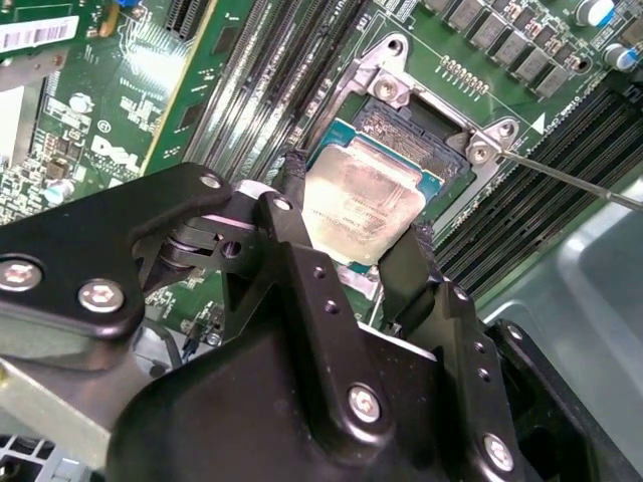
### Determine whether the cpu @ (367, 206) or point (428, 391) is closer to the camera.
Point (428, 391).

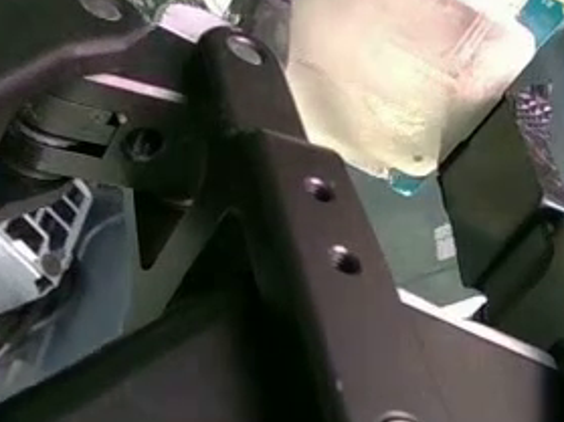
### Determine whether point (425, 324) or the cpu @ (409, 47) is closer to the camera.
Point (425, 324).

